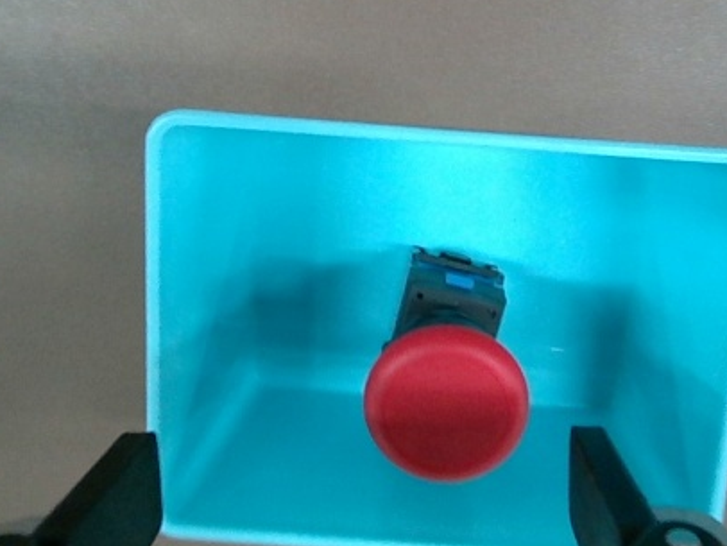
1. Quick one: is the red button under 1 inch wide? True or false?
False.
